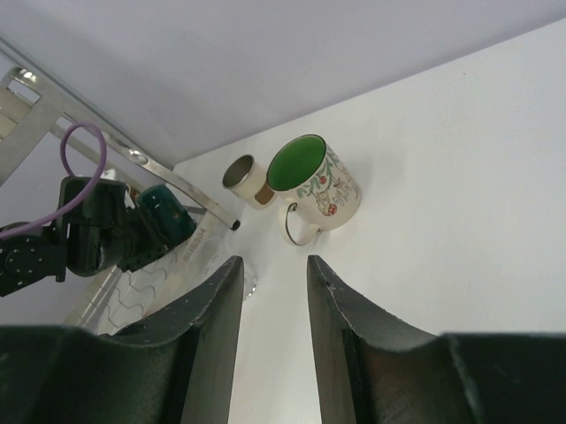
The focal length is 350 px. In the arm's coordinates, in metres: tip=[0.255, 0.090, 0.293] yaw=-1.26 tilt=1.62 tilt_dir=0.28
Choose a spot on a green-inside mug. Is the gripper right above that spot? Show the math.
Green-inside mug: pixel (325, 200)
Where the gripper would land: (450, 405)
Error right in the picture ≈ -0.070 m
Error up in the picture ≈ 0.256 m
Picture right, in the arm's axes = (cos(yaw), sin(yaw)) = (cos(-1.26), sin(-1.26)) = (0.306, -0.952)
Picture up, in the arm's axes = (-sin(yaw), cos(yaw)) = (0.952, 0.306)
Move = error right * picture right + error up * picture up = -0.070 * (0.306, -0.952) + 0.256 * (0.952, 0.306) = (0.222, 0.145) m
Target = tip + move = (0.255, 0.090) + (0.222, 0.145) = (0.477, 0.235) m
Length of the move = sqrt(0.222^2 + 0.145^2) = 0.265 m
Lined up (within 0.02 m)? 0.265 >= 0.02, so no
